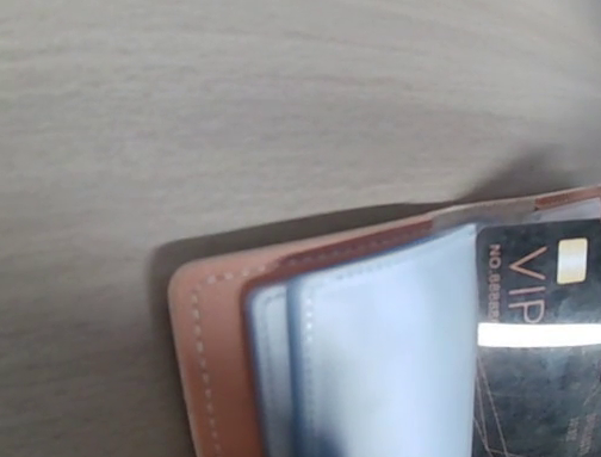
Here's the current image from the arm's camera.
Along the viewing direction, how far away is the open card holder at <205, 381>?
a. 278 mm
b. 523 mm
c. 79 mm
d. 148 mm

c. 79 mm

What distance is the spot at <489, 10> from the camera at?
a. 58 mm
b. 27 mm
c. 259 mm
d. 122 mm

d. 122 mm

Which object has the greater depth, the spot at <323, 30> or the table at <122, 81>?
a. the table at <122, 81>
b. the spot at <323, 30>

b. the spot at <323, 30>

What is the direct line distance between the open card holder at <205, 381> and the spot at <28, 140>?
a. 70 mm
b. 48 mm
c. 32 mm

b. 48 mm

Looking at this photo, what's the depth of the spot at <28, 140>?
a. 123 mm
b. 64 mm

b. 64 mm

Estimate the true distance between the table at <122, 81> and the spot at <323, 30>.
a. 41 mm
b. 118 mm
c. 200 mm
d. 70 mm

a. 41 mm

Estimate the depth separation of the spot at <445, 59> relative to the spot at <333, 354>.
a. 53 mm
b. 26 mm

b. 26 mm

